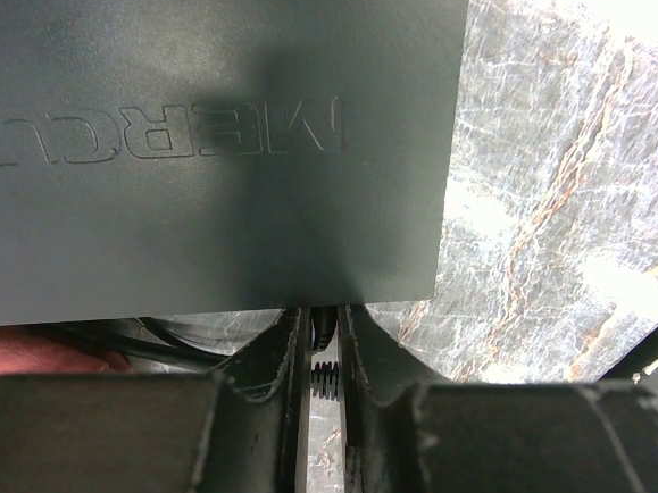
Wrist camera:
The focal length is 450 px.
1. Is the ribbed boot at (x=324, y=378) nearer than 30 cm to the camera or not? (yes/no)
yes
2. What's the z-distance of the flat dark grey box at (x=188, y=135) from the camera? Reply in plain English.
Relative to the camera, the flat dark grey box at (x=188, y=135) sits at a depth of 11 cm.
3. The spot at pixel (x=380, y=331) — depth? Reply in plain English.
Relative to the camera, the spot at pixel (x=380, y=331) sits at a depth of 10 cm.
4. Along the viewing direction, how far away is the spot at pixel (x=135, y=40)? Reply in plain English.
The spot at pixel (x=135, y=40) has a depth from the camera of 10 cm.
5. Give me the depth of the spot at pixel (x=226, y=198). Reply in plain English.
Seen from the camera, the spot at pixel (x=226, y=198) lies at a depth of 12 cm.
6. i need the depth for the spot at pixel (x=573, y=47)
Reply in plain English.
The spot at pixel (x=573, y=47) has a depth from the camera of 11 cm.
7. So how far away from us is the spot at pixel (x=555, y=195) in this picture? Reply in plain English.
The spot at pixel (x=555, y=195) sits 13 cm from the camera.
